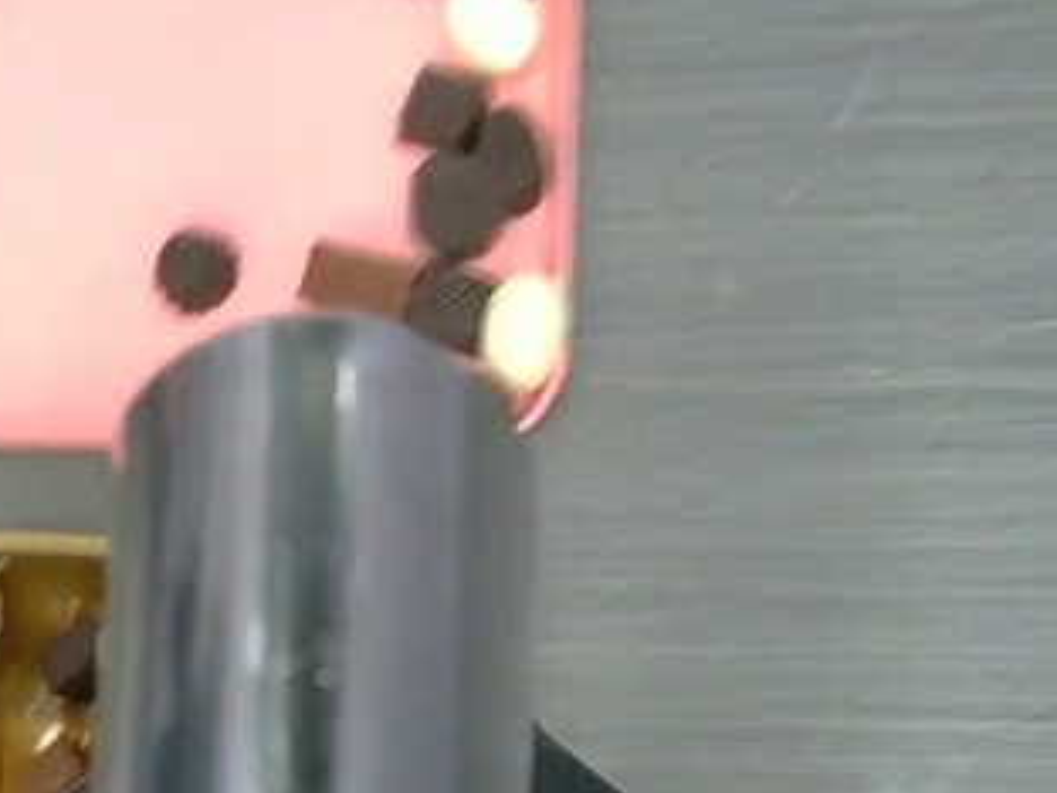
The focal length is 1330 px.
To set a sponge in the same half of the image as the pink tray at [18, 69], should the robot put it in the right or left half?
left

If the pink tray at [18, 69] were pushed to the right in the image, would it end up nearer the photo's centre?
yes

